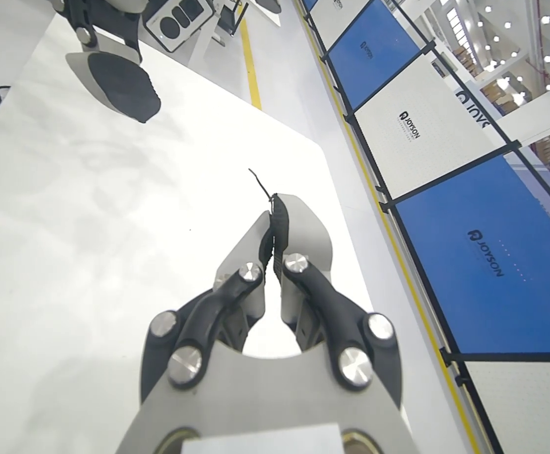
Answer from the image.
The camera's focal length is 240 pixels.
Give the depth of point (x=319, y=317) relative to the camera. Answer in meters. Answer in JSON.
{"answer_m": 0.073}

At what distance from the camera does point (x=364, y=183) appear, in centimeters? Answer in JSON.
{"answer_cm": 237.6}

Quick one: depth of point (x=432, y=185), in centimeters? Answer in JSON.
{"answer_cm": 212.6}

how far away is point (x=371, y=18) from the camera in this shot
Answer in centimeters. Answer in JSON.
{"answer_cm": 279.2}

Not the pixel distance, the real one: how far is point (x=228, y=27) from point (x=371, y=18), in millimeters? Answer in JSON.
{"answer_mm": 2201}

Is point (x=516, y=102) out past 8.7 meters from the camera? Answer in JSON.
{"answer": false}

